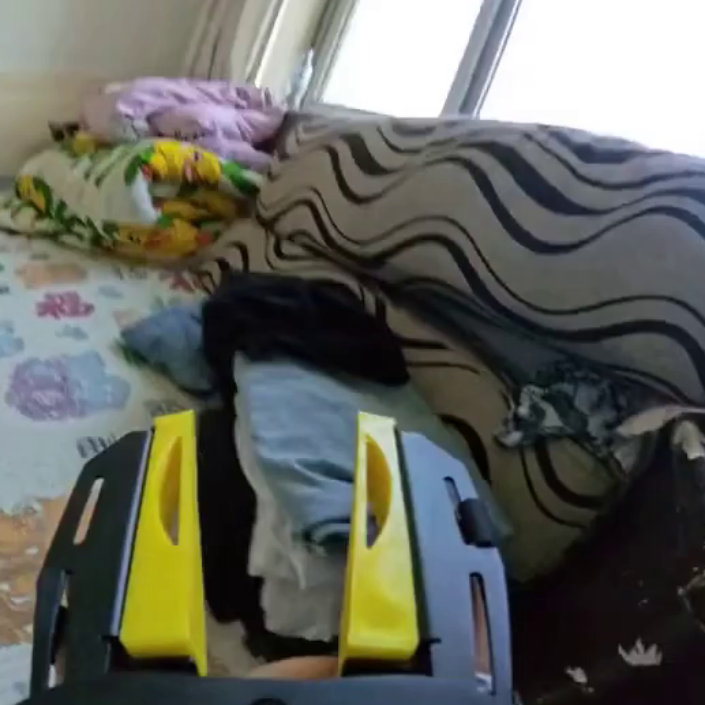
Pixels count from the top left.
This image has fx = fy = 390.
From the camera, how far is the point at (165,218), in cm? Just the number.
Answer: 92.8
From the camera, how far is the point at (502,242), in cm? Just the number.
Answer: 51.9
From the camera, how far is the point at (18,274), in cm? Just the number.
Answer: 69.3
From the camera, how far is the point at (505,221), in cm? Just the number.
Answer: 51.8
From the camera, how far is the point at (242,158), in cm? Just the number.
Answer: 105.5
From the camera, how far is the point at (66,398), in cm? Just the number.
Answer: 44.6
